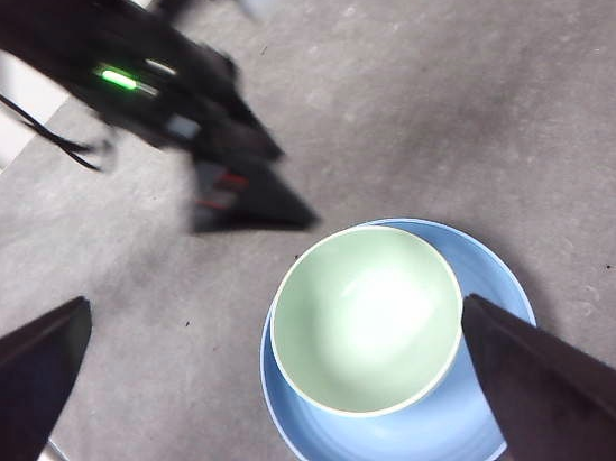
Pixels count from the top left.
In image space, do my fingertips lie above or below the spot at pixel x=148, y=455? above
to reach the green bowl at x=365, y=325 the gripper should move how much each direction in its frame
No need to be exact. right by 7 cm, down by 17 cm and forward by 23 cm
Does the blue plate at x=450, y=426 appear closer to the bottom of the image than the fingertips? yes
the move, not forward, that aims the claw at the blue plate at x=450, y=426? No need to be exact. right by 11 cm and down by 20 cm
